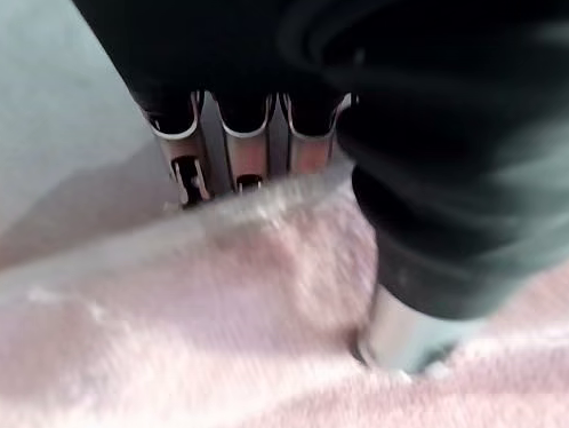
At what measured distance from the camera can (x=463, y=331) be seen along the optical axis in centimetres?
9.0

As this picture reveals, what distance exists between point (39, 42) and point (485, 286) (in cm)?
20.4

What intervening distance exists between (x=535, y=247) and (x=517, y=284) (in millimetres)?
12

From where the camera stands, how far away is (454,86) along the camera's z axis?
0.052 metres

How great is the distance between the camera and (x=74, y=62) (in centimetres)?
17.1

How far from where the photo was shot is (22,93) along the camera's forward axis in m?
0.172

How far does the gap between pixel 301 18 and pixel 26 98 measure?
6.41 inches

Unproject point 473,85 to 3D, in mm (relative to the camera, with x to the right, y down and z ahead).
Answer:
(25, -17, 50)

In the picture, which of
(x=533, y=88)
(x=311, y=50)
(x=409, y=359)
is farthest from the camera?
(x=409, y=359)

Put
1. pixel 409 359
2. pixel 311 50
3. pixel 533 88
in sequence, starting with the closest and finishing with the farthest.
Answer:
pixel 533 88 < pixel 311 50 < pixel 409 359

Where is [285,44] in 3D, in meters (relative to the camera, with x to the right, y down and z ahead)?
(0.000, -0.033, 0.074)

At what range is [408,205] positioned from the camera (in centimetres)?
7.0

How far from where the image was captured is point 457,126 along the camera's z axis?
55mm

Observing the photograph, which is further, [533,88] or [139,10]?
[139,10]

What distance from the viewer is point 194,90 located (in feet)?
0.353

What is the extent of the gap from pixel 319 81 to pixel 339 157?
3.1 cm

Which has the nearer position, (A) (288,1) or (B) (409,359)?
(A) (288,1)

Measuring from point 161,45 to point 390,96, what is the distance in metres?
0.054

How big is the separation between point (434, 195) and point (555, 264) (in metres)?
0.032

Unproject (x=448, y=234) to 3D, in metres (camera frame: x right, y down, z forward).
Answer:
(0.030, 0.004, 0.066)

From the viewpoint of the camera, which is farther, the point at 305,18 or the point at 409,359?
the point at 409,359

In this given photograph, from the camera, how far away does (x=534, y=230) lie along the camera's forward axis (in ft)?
0.208

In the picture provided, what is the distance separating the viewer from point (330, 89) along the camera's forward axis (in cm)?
10.3
